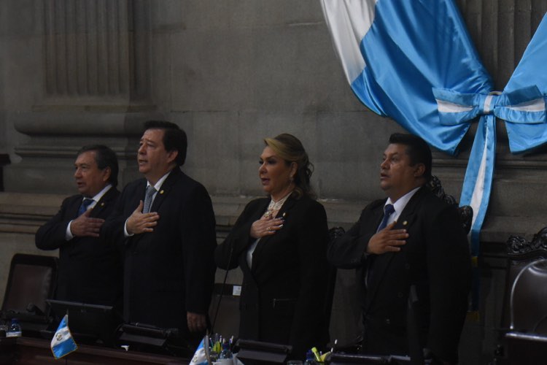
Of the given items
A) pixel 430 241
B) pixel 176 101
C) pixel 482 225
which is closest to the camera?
pixel 430 241

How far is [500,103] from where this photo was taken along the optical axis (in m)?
10.3

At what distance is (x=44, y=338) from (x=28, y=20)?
5.30 metres

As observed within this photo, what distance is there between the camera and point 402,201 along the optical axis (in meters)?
8.63

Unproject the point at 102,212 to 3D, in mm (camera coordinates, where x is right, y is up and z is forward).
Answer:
(-1002, -173, 10580)

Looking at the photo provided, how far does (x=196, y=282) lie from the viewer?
31.1 feet

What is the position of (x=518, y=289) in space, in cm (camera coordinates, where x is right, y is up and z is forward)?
(118, -51, 867)

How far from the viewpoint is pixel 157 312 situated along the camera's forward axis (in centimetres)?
962

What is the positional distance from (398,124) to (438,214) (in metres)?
3.06

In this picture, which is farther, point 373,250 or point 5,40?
point 5,40

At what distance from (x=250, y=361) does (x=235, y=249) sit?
1.56m

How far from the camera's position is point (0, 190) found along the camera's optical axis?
46.6ft

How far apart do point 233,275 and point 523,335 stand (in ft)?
17.7

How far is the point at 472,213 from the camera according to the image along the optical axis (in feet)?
32.3

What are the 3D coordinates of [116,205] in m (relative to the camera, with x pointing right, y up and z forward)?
(-0.91, -0.13, 10.47)

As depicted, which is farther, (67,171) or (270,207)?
(67,171)

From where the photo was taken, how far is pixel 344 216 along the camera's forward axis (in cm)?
1136

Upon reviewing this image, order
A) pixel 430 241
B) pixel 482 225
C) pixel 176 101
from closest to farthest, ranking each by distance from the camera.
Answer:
pixel 430 241
pixel 482 225
pixel 176 101

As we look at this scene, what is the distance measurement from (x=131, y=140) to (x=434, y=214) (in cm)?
538

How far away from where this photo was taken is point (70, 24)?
1361cm

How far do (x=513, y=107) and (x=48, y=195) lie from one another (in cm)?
453

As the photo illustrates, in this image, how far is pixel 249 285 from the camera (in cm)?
904

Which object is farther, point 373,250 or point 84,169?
point 84,169
